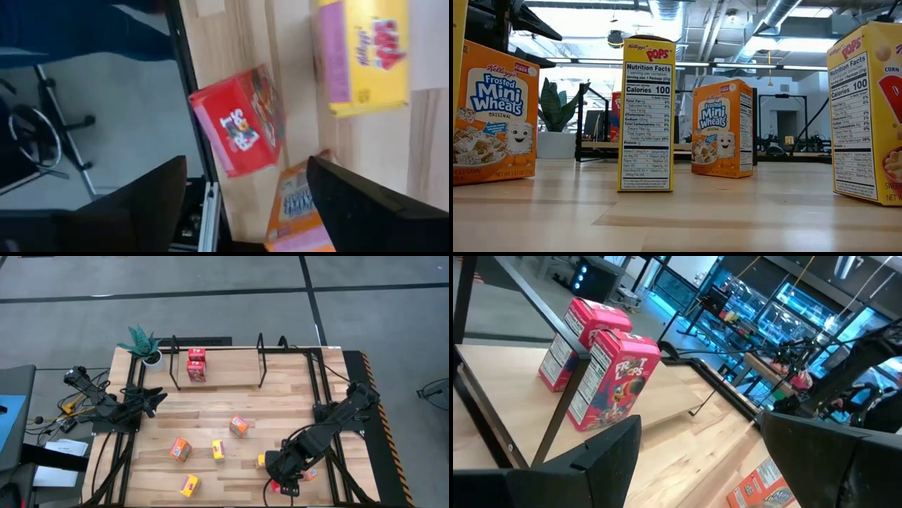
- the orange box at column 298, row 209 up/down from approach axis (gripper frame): 0.084 m down
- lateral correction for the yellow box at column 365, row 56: 0.064 m to the right
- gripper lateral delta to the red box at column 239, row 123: 0.002 m to the left
